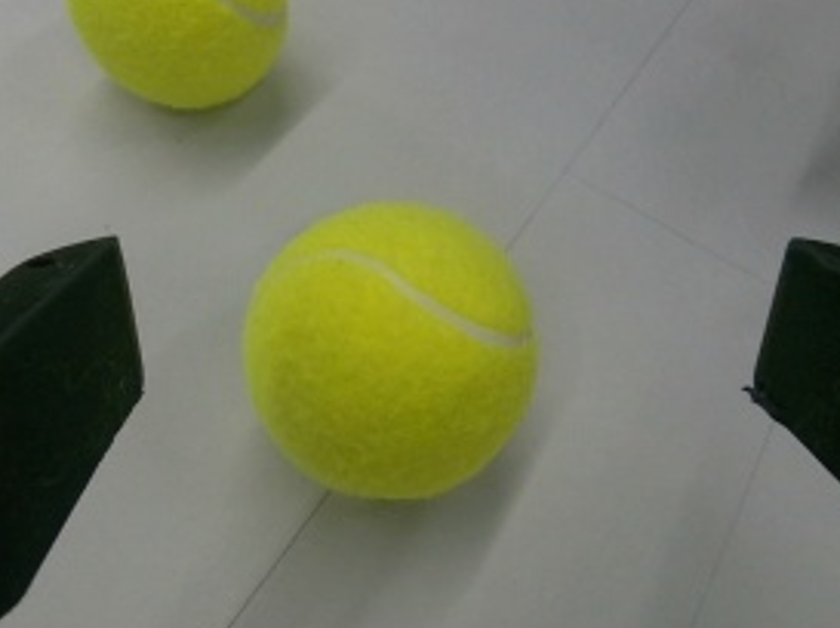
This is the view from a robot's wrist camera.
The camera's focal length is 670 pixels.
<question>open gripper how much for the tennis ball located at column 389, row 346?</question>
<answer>about 0.061 m</answer>
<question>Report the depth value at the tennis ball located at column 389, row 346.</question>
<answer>about 0.123 m</answer>
